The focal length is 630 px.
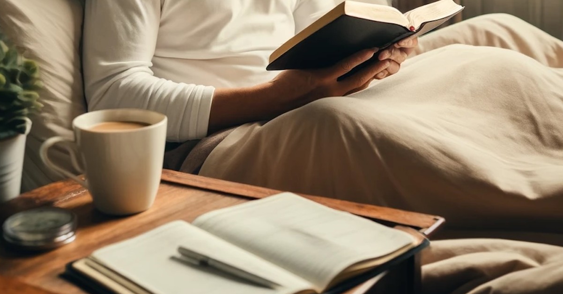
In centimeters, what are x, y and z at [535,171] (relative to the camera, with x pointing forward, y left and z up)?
(91, -37, -3)

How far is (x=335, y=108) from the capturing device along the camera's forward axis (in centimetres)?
89

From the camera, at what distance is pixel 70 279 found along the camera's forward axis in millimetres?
569

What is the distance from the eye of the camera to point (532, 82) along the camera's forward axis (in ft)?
3.64

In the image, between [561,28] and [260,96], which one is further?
[561,28]

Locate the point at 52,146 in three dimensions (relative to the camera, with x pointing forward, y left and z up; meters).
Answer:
(1.02, 0.37, 0.00)

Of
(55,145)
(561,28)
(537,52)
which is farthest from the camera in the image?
(561,28)

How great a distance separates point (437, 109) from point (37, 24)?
2.20 ft

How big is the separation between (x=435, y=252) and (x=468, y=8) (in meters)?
1.88

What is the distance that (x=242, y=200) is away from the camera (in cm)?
76

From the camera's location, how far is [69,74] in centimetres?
107

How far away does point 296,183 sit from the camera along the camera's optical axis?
0.93 meters

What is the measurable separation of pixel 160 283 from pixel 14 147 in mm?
298

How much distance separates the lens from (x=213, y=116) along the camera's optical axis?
1102mm

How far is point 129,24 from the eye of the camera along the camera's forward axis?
1.07 metres

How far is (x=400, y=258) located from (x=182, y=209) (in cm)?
27

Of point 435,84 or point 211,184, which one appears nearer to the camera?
point 211,184

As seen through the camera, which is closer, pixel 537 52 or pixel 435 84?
pixel 435 84

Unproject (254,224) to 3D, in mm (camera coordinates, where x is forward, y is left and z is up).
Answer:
(652, 28, -80)

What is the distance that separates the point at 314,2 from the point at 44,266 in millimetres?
1053

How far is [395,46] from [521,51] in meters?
0.68

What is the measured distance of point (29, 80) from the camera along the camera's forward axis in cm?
71

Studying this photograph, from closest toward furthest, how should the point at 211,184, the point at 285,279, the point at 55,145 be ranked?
the point at 285,279 → the point at 211,184 → the point at 55,145
